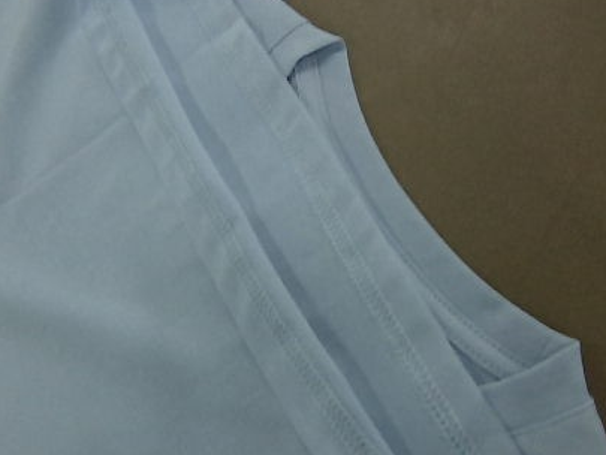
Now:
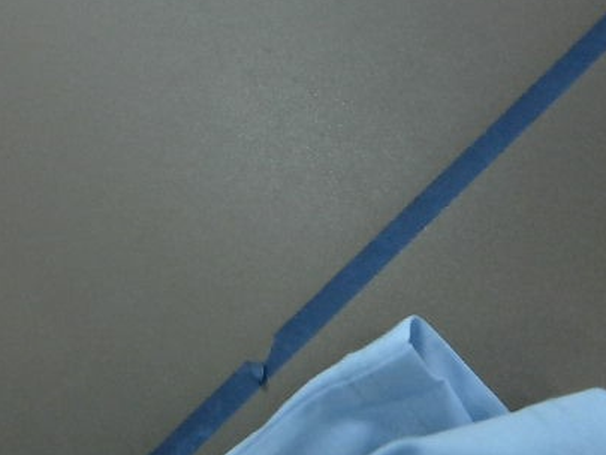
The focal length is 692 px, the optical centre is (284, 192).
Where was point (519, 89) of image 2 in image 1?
out of view
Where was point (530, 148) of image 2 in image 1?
out of view
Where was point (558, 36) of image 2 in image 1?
out of view
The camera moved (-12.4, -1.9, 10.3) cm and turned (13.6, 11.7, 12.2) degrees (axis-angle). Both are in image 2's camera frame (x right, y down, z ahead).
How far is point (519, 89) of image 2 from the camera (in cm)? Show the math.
In image 1: out of view, so can't triangulate
Depth: about 25.1 cm
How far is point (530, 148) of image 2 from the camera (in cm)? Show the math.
In image 1: out of view, so can't triangulate
Depth: about 23.9 cm
